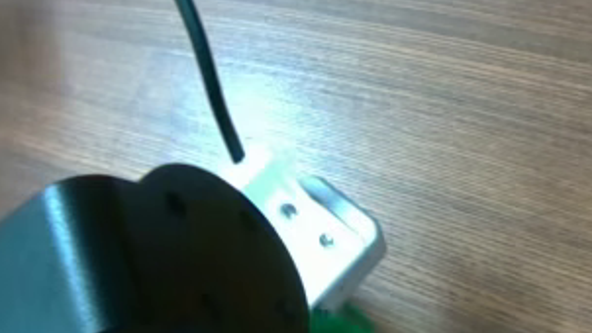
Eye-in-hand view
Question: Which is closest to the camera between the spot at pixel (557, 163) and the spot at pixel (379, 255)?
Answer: spot at pixel (379, 255)

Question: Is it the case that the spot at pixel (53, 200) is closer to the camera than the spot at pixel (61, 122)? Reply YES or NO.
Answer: YES.

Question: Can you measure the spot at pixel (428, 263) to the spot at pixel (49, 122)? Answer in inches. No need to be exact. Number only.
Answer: 12

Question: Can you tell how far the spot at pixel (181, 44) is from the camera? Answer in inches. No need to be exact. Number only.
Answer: 19

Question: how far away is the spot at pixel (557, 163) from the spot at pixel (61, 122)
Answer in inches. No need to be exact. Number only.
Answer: 14

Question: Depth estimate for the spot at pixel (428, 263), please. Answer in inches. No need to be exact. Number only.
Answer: 14

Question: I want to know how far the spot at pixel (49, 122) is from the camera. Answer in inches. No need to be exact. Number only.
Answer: 20

